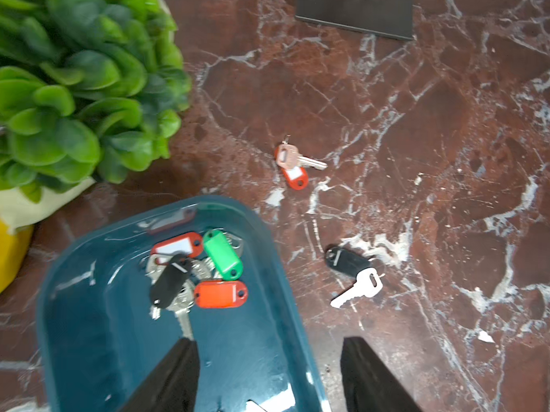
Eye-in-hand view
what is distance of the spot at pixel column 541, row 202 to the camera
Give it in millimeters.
It's roughly 308 mm from the lens.
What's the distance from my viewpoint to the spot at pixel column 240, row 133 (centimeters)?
About 27.7 cm from the camera.
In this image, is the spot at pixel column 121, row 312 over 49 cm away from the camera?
No
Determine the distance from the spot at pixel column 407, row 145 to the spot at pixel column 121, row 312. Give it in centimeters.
That's roughly 32.6 cm.
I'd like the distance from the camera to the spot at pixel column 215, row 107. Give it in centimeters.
It's roughly 27.8 cm from the lens.
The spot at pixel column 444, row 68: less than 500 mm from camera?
Yes
